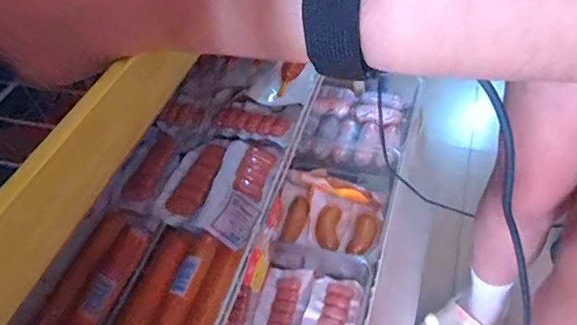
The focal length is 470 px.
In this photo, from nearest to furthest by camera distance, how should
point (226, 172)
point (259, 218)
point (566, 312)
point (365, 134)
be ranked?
point (259, 218) < point (226, 172) < point (566, 312) < point (365, 134)

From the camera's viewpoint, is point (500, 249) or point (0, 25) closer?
point (0, 25)

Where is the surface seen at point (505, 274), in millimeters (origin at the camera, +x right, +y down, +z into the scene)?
(342, 177, 739)

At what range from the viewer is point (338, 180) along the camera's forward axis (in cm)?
78.4

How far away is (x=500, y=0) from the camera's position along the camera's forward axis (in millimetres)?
153

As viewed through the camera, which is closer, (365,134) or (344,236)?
(344,236)

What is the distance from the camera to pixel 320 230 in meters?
0.740

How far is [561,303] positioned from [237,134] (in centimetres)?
43.6

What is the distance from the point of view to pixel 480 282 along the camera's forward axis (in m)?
0.881

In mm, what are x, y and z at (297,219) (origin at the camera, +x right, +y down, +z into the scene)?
(14, 90, 744)

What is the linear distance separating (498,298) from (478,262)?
97 mm

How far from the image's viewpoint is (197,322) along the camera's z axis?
401 mm

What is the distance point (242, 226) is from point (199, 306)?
0.272 ft

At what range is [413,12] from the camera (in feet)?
0.542

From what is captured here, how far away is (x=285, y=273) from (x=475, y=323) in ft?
1.415

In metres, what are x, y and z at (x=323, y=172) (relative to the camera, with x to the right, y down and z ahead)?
(0.059, 0.017, 0.794)

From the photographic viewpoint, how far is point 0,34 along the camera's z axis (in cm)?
20.7

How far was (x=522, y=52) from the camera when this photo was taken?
0.519 feet

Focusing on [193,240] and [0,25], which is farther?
[193,240]

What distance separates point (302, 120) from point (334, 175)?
253 mm

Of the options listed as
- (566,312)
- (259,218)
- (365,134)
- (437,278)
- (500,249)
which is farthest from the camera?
(437,278)

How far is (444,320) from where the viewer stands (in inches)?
34.78

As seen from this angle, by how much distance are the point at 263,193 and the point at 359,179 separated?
1.113 feet
